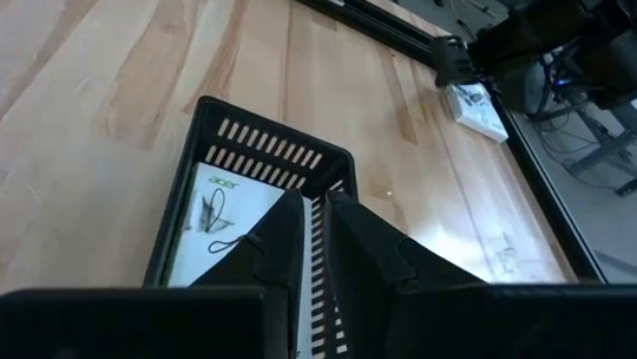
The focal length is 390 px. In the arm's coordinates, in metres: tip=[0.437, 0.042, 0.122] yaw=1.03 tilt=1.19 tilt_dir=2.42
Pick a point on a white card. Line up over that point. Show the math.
White card: pixel (218, 219)
Going straight down, the gripper lands at: (198, 351)
Error right in the picture ≈ -0.004 m
Error up in the picture ≈ 0.067 m
Picture right, in the arm's axes = (cos(yaw), sin(yaw)) = (cos(1.03), sin(1.03)) = (0.515, 0.857)
Picture up, in the arm's axes = (-sin(yaw), cos(yaw)) = (-0.857, 0.515)
Move = error right · picture right + error up · picture up = -0.004 · (0.515, 0.857) + 0.067 · (-0.857, 0.515) = (-0.059, 0.031) m
Target = tip + move = (0.437, 0.042) + (-0.059, 0.031) = (0.378, 0.073) m
Length of the move = √((-0.059)² + 0.031²) = 0.067 m
Lined up before the move (within 0.02 m)? 0.067 ≥ 0.02, so no
